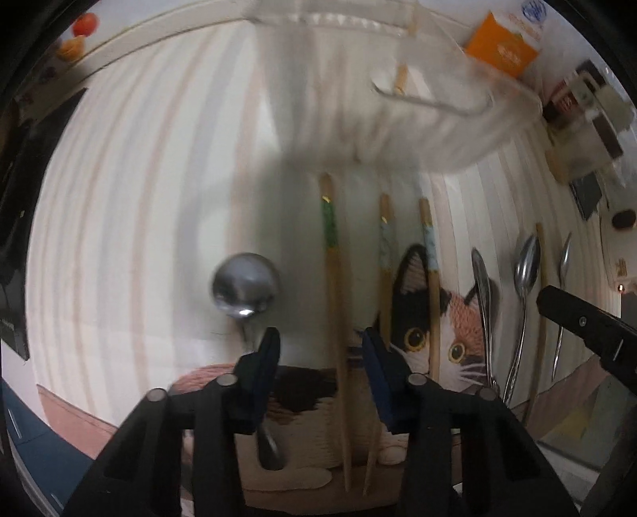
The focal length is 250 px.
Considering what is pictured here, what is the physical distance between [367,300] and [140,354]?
0.535 feet

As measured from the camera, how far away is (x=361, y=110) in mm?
101

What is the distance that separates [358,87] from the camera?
0.09 metres

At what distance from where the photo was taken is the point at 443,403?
0.204ft

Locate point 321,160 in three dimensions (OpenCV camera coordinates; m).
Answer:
(0.000, -0.073, 0.154)

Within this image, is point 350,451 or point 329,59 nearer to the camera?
point 329,59

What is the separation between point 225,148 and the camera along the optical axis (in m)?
0.15

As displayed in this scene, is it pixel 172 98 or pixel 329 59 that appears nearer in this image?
pixel 329 59

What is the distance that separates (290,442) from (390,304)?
0.377 feet

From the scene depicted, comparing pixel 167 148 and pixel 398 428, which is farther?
pixel 167 148

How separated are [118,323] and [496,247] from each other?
0.30m

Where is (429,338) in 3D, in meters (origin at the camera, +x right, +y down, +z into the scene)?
(0.073, 0.047, 0.147)

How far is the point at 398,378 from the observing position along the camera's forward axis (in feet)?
0.26

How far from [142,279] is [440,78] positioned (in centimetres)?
34.0

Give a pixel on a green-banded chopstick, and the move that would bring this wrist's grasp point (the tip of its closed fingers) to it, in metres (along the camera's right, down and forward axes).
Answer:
[332,278], offset (0.008, -0.029, 0.017)

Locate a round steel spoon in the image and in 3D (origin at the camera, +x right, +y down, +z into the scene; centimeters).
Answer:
(244, 290), at (-4.4, 1.2, 13.7)

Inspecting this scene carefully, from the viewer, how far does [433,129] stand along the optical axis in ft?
0.36

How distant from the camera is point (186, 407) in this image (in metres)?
0.06

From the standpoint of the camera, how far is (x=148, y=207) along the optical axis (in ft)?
0.47
